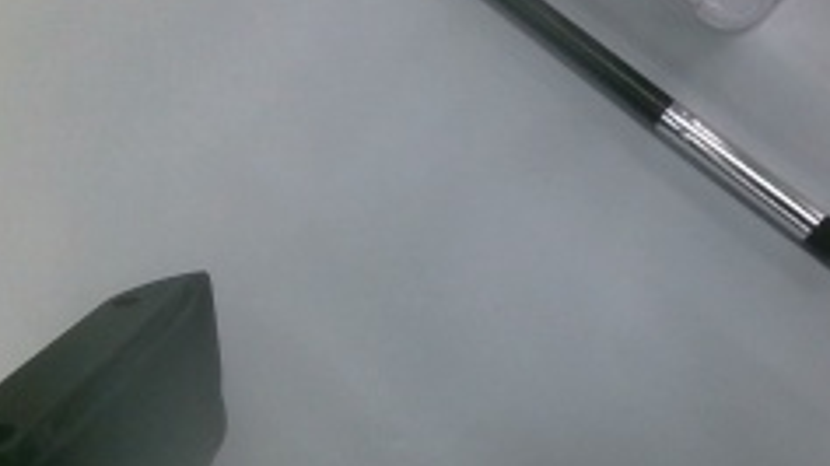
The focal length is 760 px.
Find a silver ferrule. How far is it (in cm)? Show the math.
Position in the image: (740, 176)
Endpoints: (664, 117), (812, 229)
Size in pixels = √((812 - 664)² + (229 - 117)²) = 186 px
Physical size ≈ 4.0 cm
Distance = focal length · physical size / size in pixels = 760 · 4.0 / 186 = 16.3 cm
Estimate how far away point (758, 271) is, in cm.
16.5
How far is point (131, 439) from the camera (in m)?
0.073
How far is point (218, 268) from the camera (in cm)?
19.3
